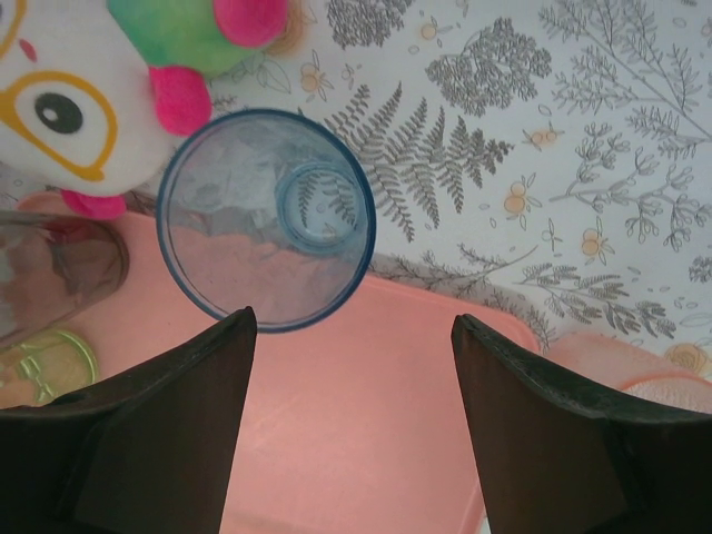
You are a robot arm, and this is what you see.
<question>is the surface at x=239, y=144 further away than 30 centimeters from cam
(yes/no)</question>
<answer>no</answer>
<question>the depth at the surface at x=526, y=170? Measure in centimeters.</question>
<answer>28.2 centimeters</answer>
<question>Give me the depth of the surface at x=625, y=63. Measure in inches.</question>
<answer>10.5 inches</answer>
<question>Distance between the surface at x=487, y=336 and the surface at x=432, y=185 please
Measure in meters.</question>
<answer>0.187 meters</answer>
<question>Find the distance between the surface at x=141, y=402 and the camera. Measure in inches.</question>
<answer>2.9 inches</answer>
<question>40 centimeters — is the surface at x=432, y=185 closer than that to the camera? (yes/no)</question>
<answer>yes</answer>
